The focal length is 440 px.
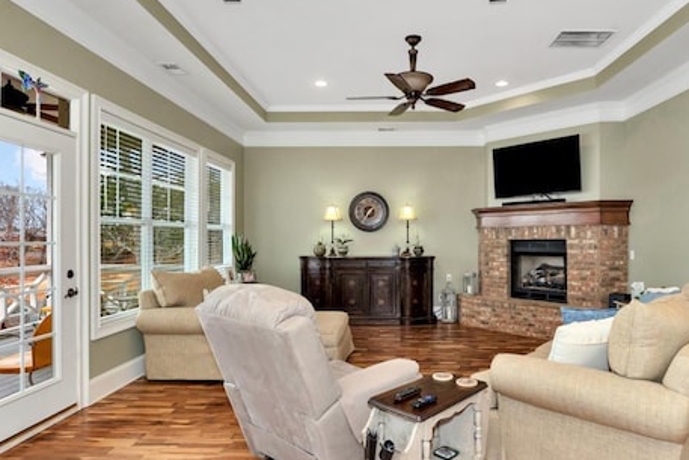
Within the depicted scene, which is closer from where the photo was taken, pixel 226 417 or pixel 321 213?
pixel 226 417

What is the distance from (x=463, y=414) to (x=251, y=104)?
468 cm

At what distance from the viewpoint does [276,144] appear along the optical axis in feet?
23.1

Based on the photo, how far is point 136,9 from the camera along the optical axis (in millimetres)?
3333

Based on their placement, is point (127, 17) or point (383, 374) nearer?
point (383, 374)

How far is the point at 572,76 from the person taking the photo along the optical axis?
4.99m

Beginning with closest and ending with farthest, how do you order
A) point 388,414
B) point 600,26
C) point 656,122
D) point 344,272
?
1. point 388,414
2. point 600,26
3. point 656,122
4. point 344,272

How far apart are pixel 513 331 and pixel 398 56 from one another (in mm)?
3834

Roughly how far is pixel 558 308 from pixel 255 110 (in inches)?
183

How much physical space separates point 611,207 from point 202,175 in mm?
5023

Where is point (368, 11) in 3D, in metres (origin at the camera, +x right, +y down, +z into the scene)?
(0.20, -1.77, 3.65)

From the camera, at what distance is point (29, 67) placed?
3045 millimetres

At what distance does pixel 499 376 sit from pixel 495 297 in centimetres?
424

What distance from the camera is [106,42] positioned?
373cm

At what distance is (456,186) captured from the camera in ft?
22.5

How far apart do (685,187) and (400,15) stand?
3311 mm

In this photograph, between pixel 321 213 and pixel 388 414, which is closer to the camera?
pixel 388 414

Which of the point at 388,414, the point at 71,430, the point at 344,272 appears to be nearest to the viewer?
the point at 388,414

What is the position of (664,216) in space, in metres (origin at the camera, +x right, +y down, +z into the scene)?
(3.49, -0.15, 4.67)

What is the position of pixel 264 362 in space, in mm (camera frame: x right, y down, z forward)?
(-345, 581, 1948)

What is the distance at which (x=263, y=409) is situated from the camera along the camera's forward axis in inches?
85.5

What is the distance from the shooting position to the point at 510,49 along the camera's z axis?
433cm

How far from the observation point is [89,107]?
3.60 metres
